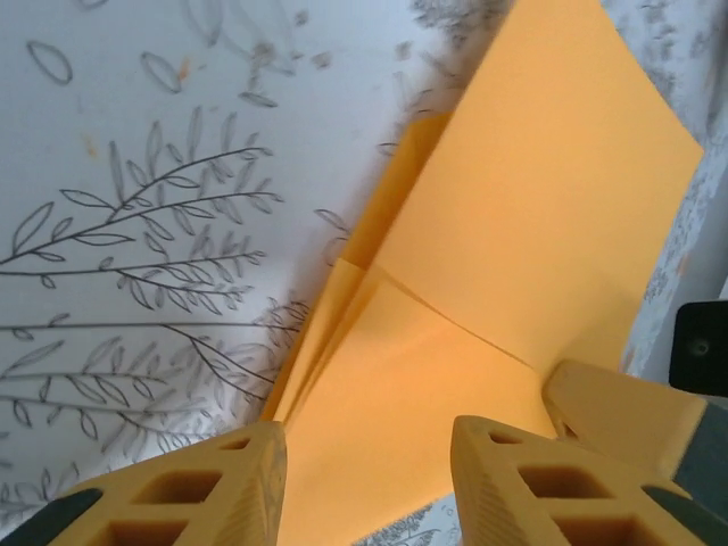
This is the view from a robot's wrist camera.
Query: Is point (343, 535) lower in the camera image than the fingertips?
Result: Yes.
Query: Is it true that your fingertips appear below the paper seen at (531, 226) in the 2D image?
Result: Yes.
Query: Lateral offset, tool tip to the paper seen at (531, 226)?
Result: Right by 4.9 cm.
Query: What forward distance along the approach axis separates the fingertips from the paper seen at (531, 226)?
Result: About 5.8 cm.
